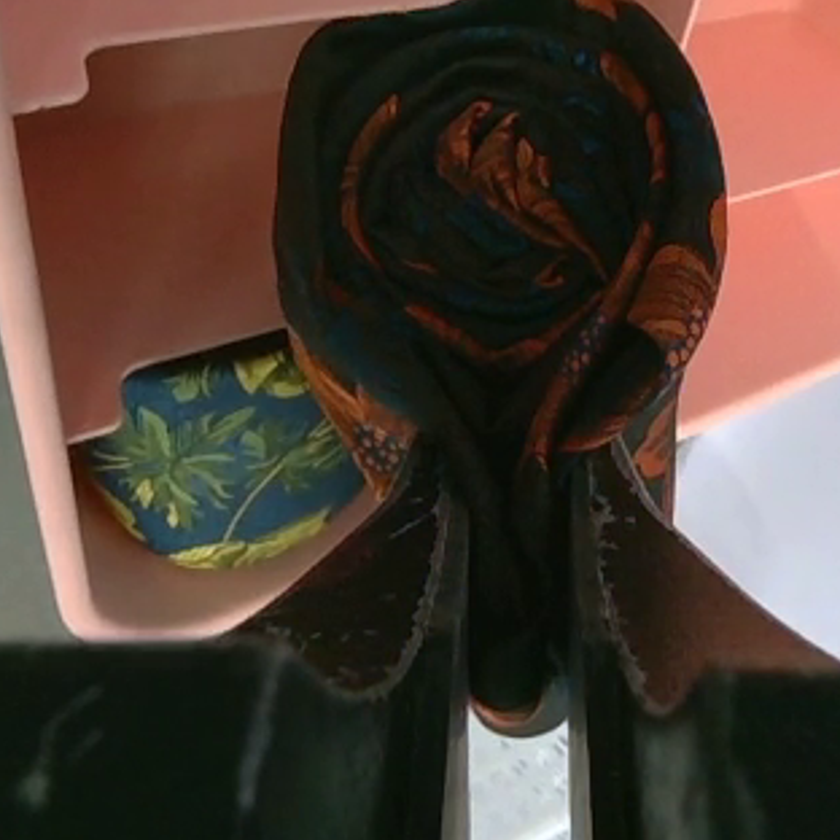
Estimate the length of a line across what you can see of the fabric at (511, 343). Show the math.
Real size ≈ 5.5 cm
Edges: (317, 395), (715, 289)
Size in the image = √((715 - 317)² + (395 - 289)²) = 412 px
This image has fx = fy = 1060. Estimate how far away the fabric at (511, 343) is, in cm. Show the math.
Depth = focal length × real size / size in the image = 1060 × 5.5 / 412 = 14.2 cm
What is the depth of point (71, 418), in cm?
15.8
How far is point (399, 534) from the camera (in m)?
0.098
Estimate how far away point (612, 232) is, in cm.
13.9
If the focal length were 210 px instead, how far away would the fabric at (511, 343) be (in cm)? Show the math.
Depth = focal length × real size / size in the image = 210 × 5.5 / 412 = 2.8 cm
